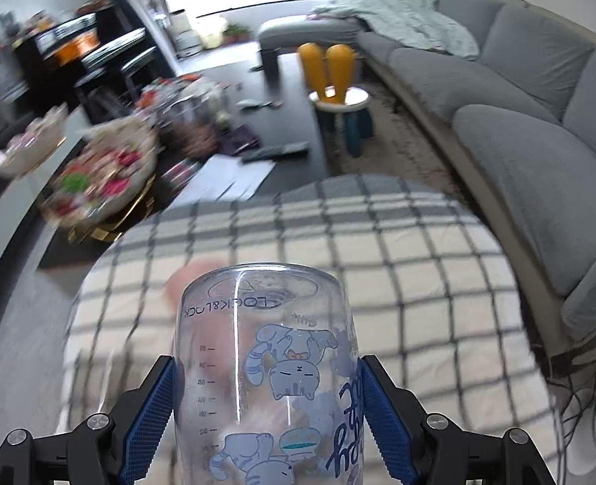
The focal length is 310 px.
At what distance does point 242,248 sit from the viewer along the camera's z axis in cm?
37.6

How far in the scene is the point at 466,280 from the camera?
0.32 meters

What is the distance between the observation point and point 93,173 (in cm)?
55.7

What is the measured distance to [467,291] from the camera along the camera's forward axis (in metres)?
0.31

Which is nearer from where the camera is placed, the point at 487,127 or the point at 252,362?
the point at 252,362

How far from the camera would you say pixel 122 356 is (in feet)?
0.94

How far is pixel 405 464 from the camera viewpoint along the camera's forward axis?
61 mm

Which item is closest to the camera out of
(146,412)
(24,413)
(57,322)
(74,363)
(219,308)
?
(146,412)

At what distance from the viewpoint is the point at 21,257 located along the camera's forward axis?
1.17 meters

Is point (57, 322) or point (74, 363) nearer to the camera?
point (74, 363)

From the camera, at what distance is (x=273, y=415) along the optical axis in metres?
0.07

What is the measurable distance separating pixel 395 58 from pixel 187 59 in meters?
3.18

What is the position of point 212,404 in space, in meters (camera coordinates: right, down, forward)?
(-0.025, 0.047, 0.078)

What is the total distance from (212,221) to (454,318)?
1.095 ft

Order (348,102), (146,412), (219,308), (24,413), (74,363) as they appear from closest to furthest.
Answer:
(146,412)
(219,308)
(74,363)
(24,413)
(348,102)

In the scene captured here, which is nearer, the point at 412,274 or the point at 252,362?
the point at 252,362

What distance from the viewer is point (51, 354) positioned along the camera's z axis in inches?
31.38

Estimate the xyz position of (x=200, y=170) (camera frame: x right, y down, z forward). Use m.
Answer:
(-0.214, -0.165, 0.646)

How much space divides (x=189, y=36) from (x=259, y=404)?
473.9 centimetres

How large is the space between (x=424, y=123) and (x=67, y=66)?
87.75 inches

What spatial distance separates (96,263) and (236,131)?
0.49 m

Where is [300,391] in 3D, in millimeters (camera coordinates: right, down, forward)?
(1, 42, 79)

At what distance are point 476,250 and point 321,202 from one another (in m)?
0.22
